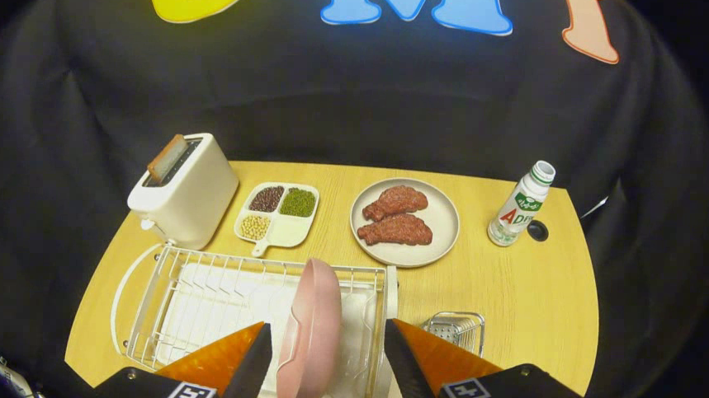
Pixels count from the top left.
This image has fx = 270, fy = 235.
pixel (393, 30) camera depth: 0.372 m.
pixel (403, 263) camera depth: 0.431 m.
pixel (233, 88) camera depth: 0.493 m.
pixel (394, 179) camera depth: 0.546 m.
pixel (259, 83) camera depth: 0.484 m.
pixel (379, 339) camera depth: 0.342 m.
